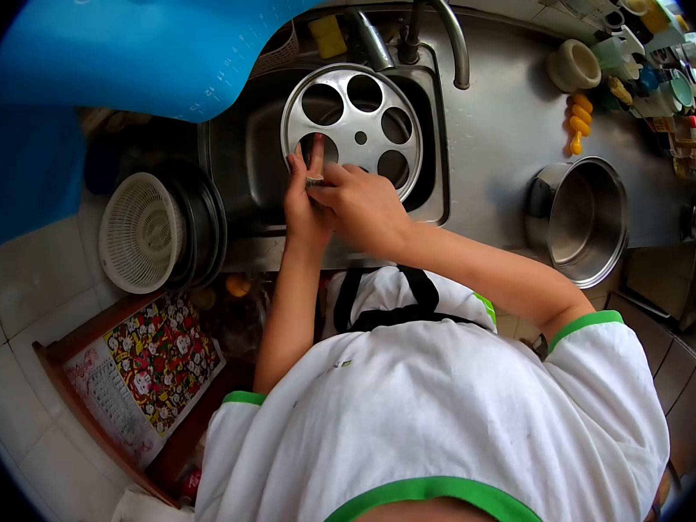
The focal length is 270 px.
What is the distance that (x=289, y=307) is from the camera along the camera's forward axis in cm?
34.5

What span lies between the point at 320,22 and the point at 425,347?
0.560m

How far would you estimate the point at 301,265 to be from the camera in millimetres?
340

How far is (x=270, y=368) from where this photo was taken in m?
0.331

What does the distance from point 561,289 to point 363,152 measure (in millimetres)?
325

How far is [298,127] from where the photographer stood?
1.052 ft

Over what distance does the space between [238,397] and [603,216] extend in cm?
83.6

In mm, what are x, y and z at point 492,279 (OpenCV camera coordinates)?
(149, 21, 247)

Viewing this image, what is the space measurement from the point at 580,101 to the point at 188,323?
1224mm

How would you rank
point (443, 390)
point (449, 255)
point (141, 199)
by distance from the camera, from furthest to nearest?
point (141, 199) > point (449, 255) > point (443, 390)

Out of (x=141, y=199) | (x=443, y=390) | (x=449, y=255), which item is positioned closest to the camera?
(x=443, y=390)

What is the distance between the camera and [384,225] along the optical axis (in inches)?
10.64

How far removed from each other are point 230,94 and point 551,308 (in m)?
0.330

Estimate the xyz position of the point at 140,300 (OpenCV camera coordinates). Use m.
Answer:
(-0.514, 0.104, 0.512)

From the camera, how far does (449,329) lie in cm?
22.0

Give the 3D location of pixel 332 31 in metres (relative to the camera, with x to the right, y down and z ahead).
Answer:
(-0.031, -0.428, 0.362)

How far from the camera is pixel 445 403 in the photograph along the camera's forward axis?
0.158m

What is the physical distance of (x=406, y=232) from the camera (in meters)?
0.271

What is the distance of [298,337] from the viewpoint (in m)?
0.349

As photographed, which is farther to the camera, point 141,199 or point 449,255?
point 141,199

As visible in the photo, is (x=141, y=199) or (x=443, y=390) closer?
(x=443, y=390)

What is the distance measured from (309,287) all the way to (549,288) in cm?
29.4
